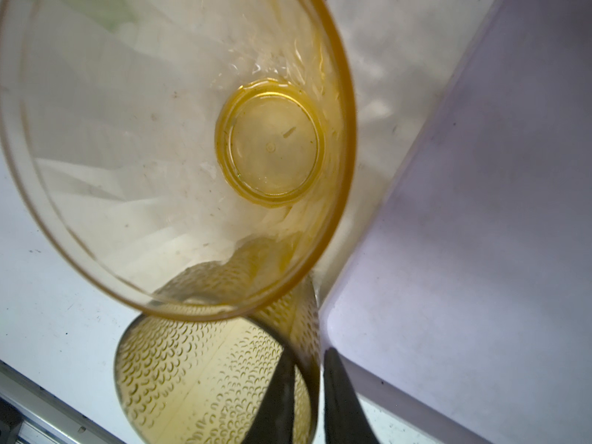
Question: Which sits closer to the camera, the surface at (363, 28) or the surface at (460, 303), in this frame?
Answer: The surface at (363, 28).

Question: How much distance separates the camera from the surface at (586, 206)?
Answer: ~4.5 inches.

Question: Estimate the camera's range to the surface at (389, 353).
Answer: ~6.1 inches.

Question: Range to the surface at (503, 27)?
Answer: ~4.1 inches.

Question: Find the real distance, not the image one, between the surface at (130, 363) and the surface at (363, 28).
Answer: ~6.6 inches.

